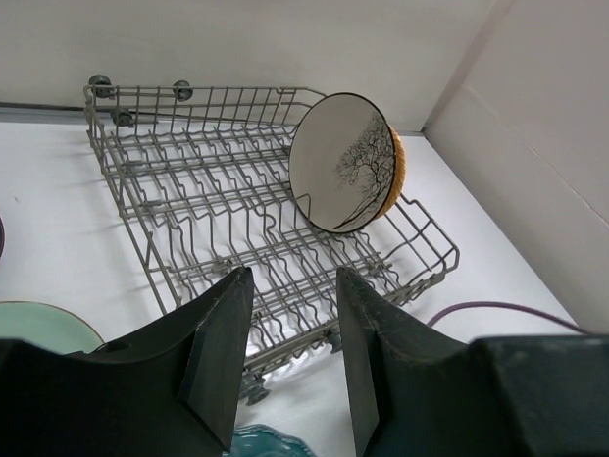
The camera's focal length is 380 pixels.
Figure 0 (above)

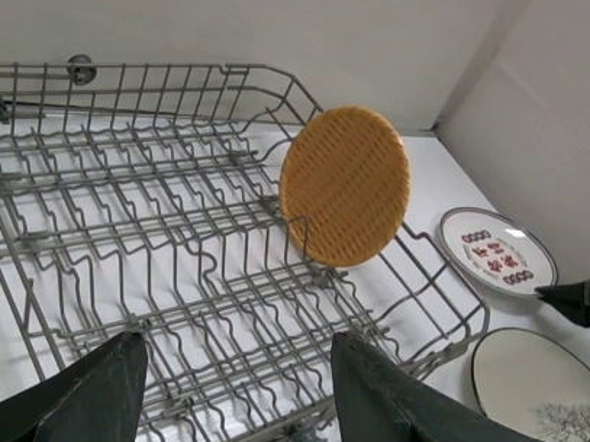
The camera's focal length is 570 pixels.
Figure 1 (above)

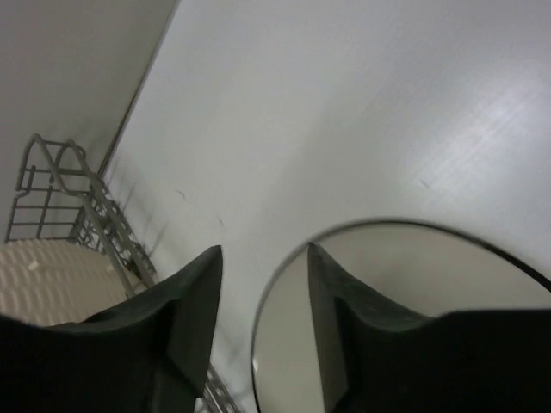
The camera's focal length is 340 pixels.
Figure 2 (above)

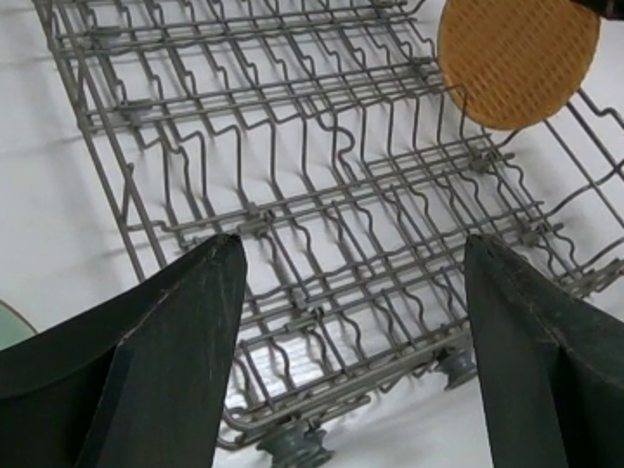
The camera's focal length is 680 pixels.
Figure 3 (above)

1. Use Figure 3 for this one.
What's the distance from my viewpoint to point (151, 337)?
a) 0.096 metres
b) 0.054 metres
a
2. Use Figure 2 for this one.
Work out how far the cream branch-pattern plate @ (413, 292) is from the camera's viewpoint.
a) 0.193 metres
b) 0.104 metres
a
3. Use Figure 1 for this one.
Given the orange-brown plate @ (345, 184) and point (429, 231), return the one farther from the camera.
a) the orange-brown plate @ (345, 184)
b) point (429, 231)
b
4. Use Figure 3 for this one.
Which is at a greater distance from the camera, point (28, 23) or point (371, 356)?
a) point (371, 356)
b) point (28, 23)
b
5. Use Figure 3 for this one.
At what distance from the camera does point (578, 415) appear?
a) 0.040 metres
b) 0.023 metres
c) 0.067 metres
c
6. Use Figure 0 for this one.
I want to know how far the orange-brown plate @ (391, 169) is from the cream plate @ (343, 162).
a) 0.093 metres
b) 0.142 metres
a
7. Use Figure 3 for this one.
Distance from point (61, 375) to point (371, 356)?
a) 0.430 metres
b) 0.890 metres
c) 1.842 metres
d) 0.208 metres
a
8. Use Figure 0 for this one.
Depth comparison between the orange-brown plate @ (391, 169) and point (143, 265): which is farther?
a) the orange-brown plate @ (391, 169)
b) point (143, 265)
a
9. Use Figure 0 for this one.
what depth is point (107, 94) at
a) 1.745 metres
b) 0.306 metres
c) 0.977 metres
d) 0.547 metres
d
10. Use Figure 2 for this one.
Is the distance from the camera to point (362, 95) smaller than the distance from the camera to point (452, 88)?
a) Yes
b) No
b
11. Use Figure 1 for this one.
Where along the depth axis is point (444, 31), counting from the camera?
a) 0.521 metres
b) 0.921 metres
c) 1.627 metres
b
